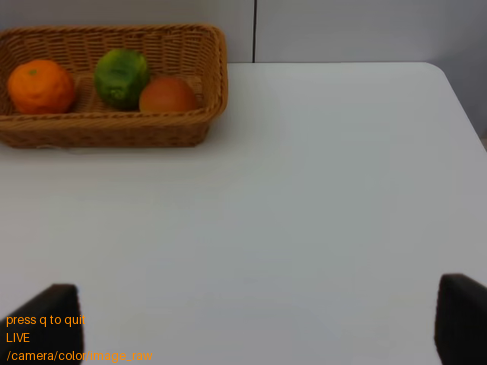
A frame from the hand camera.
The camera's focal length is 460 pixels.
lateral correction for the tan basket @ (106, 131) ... Left
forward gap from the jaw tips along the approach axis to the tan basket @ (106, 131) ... 40.1 cm
